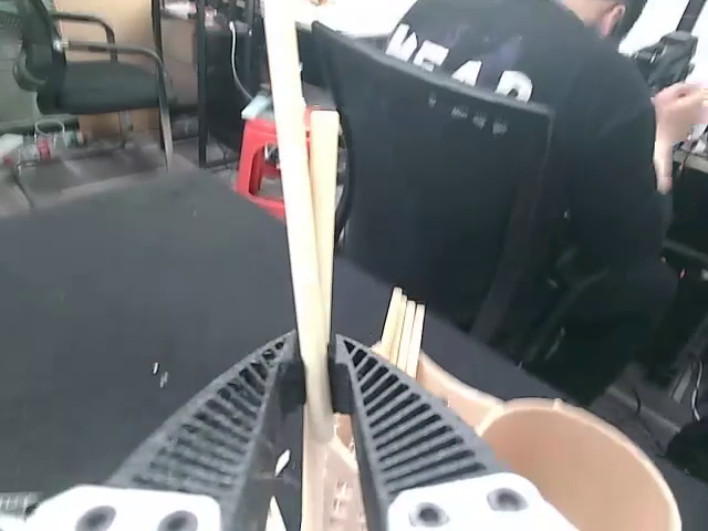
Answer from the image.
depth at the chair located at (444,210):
26.4in
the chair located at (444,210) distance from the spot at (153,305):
15.3in
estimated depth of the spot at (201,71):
73.2in
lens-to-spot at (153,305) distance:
17.8in
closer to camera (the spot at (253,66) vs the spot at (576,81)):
The spot at (576,81)
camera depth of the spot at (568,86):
22.5in
